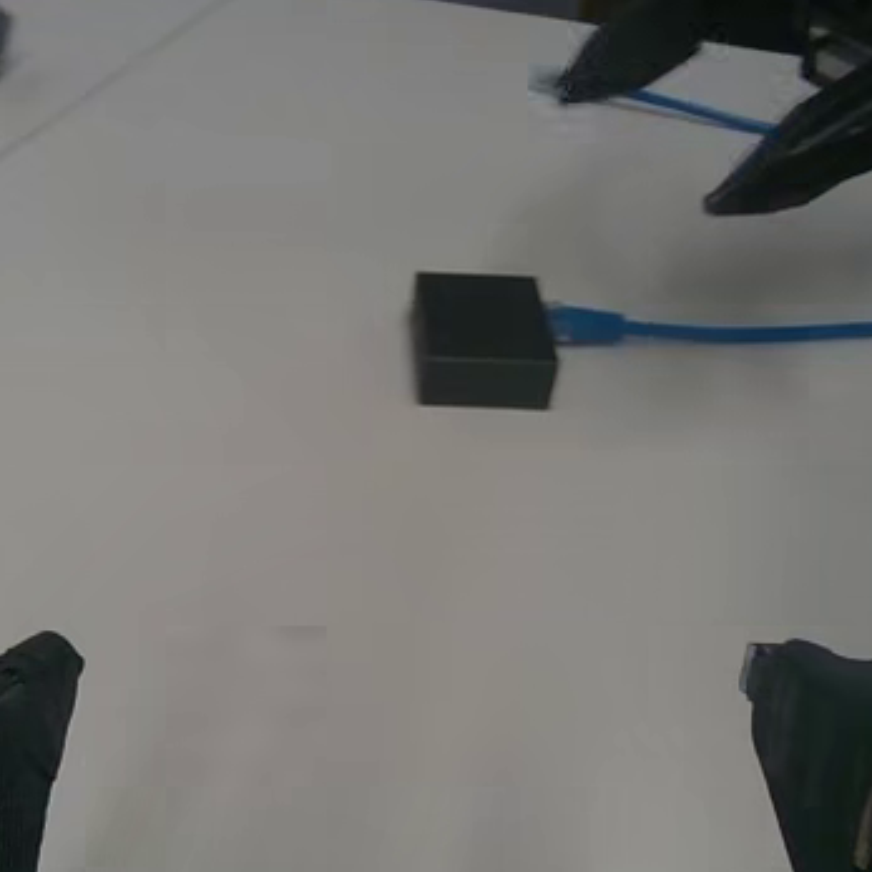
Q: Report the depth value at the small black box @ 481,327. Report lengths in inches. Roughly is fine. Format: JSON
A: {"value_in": 13}
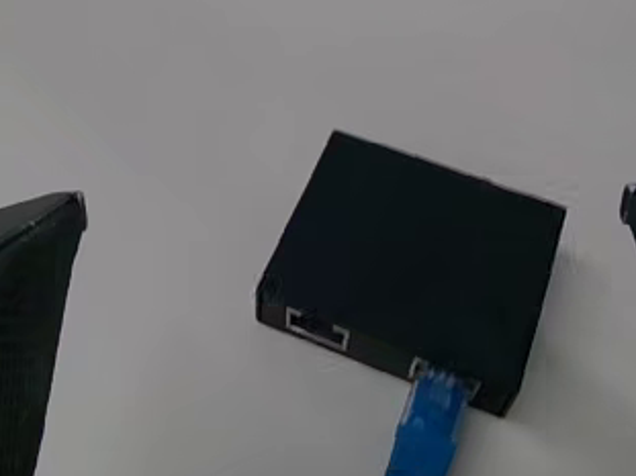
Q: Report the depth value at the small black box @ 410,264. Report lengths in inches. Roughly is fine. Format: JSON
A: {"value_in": 6}
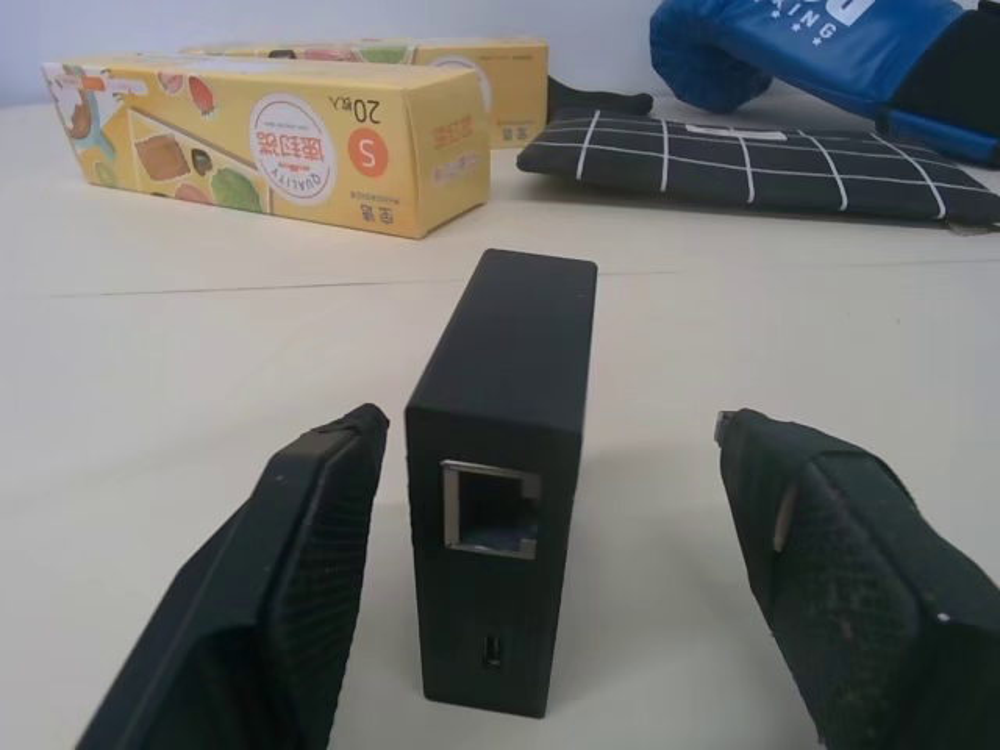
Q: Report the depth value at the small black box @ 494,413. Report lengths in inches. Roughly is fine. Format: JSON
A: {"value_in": 3}
